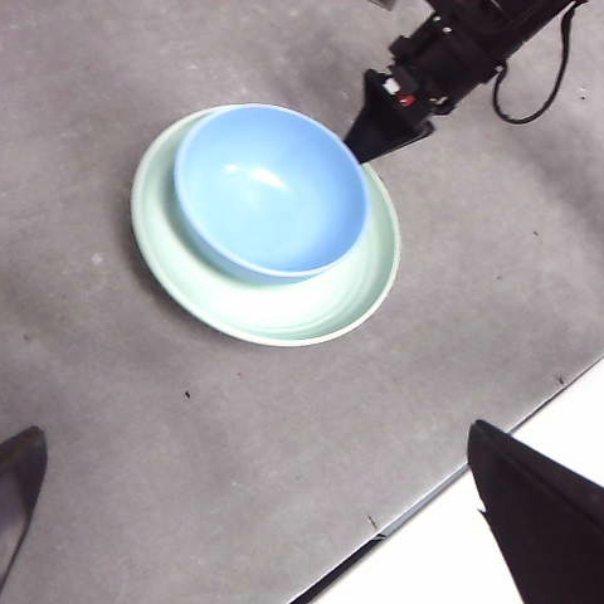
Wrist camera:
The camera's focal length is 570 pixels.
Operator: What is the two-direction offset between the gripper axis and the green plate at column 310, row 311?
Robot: right: 3.9 cm and down: 9.3 cm
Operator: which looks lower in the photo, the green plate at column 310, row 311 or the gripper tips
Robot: the gripper tips
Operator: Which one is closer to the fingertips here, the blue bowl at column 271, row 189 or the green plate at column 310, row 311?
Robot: green plate
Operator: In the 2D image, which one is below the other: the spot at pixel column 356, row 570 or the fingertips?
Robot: the spot at pixel column 356, row 570
